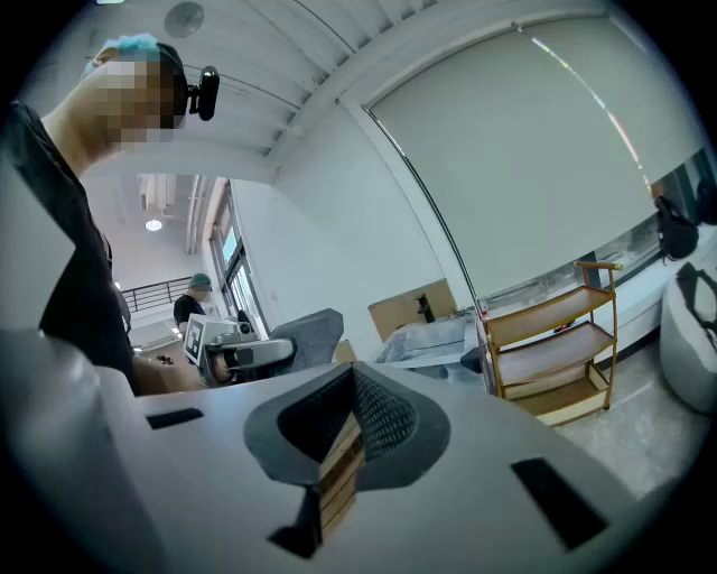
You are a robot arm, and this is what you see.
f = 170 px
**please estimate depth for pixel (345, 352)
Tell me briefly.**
Roughly 1.56 m.

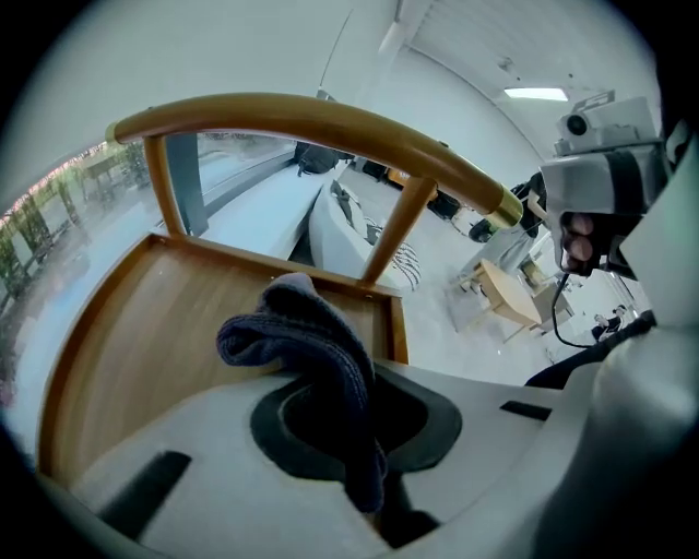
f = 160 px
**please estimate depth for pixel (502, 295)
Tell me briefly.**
Roughly 0.89 m.

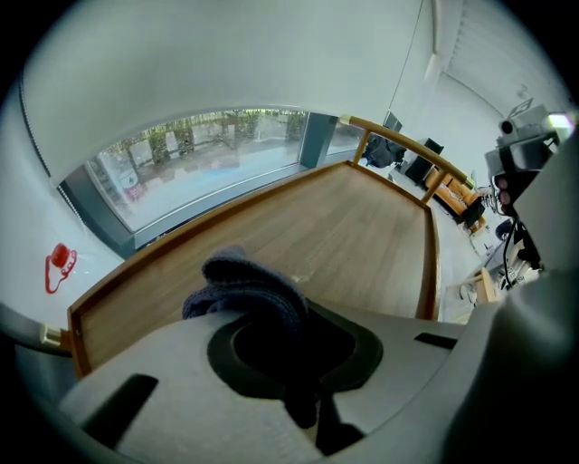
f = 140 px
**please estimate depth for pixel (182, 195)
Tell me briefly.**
Roughly 0.46 m.

